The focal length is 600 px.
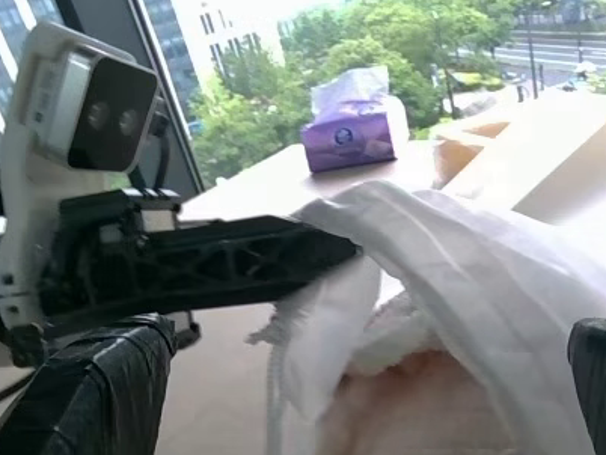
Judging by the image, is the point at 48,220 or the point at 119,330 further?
the point at 48,220

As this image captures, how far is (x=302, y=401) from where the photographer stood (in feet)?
0.592

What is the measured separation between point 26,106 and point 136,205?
4.9cm

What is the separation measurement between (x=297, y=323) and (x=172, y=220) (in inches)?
2.44

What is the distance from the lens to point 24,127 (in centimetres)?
20.2

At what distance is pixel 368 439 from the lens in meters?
0.229

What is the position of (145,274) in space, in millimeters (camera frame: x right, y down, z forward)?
(-52, 16, 196)

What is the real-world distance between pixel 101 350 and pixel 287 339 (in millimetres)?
109

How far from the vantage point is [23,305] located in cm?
19.4

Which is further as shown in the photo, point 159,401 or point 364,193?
point 364,193

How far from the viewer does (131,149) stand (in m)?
0.220

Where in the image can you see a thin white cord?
(272, 433)

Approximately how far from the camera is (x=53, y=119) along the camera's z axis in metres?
0.200

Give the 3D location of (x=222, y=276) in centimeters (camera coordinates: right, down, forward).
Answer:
(-2.6, 1.6, 19.3)

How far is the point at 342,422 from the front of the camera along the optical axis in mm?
235

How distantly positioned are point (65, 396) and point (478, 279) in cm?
11.4

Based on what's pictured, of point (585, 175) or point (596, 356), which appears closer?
point (596, 356)

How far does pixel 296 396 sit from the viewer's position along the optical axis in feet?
0.594
